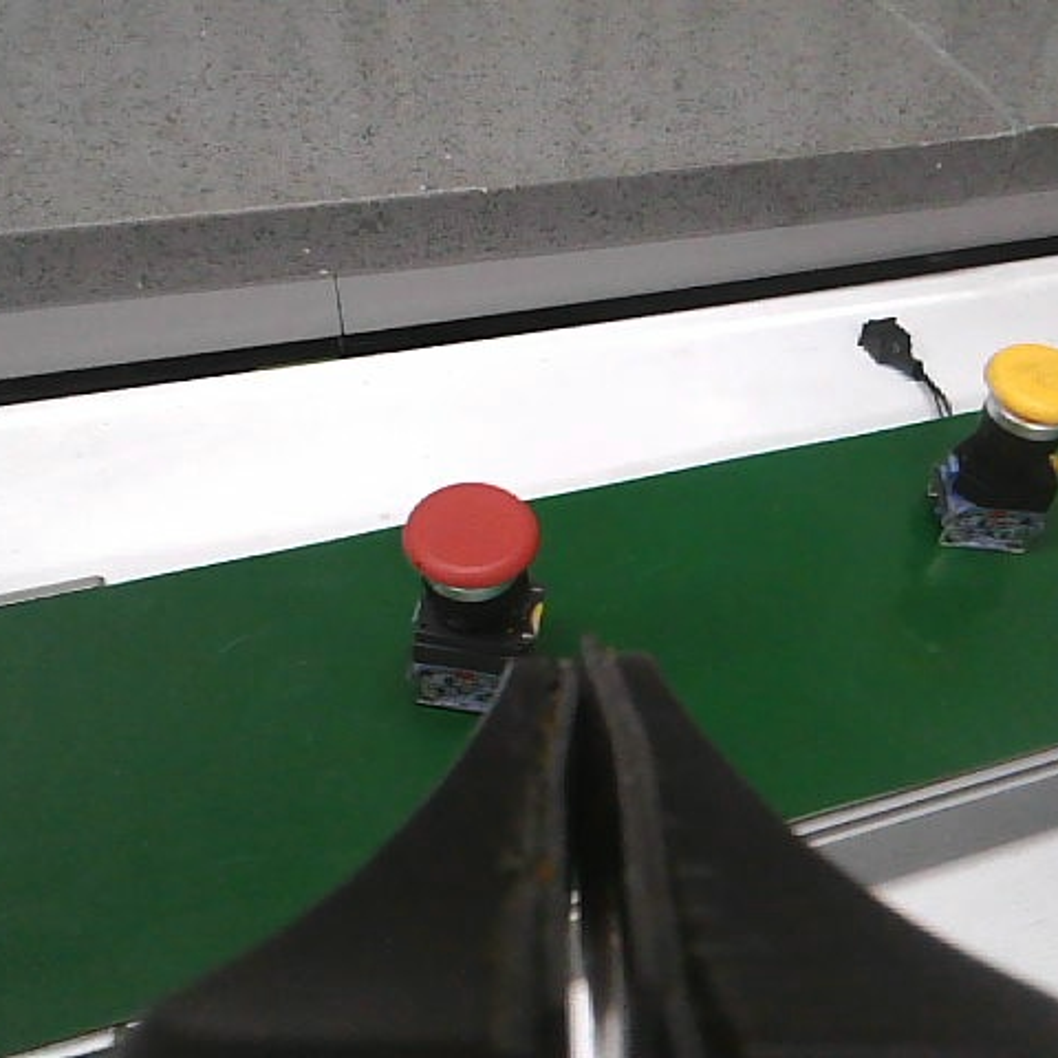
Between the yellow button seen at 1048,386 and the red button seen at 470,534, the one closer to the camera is the red button.
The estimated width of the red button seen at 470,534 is 1.5 inches.
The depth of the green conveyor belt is 12.9 inches.
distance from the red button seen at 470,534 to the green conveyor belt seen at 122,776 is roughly 5.1 inches
